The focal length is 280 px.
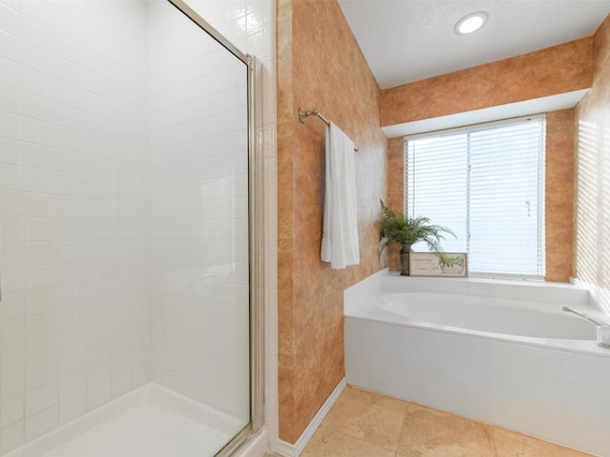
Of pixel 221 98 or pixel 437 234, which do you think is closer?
pixel 221 98

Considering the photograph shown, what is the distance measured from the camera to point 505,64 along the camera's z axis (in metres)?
2.24

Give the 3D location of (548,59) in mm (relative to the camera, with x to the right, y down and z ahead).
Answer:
(1873, -1300, 2104)

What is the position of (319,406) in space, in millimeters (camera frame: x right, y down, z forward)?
(83, 981, 1546)

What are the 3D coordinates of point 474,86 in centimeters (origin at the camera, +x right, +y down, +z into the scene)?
(145, -121, 235)

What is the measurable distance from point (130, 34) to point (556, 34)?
9.38ft

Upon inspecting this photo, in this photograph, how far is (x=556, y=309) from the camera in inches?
81.2

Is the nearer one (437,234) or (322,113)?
(322,113)

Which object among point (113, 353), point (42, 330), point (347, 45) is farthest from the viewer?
point (347, 45)

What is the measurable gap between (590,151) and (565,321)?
125 cm

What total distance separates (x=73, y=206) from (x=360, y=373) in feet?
6.23

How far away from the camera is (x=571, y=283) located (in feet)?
7.46

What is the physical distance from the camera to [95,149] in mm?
1534

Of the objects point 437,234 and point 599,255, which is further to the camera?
point 437,234

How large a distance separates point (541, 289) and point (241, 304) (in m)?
2.38

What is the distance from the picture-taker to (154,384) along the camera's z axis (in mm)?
1695

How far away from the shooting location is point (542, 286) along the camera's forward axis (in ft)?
7.26

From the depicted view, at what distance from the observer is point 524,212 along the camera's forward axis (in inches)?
98.6

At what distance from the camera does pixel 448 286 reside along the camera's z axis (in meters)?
2.50

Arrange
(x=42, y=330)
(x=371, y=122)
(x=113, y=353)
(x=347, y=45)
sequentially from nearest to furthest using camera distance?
1. (x=42, y=330)
2. (x=113, y=353)
3. (x=347, y=45)
4. (x=371, y=122)

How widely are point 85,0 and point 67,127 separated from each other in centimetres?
69

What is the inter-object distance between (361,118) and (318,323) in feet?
5.22

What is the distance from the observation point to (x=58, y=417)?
4.51 feet
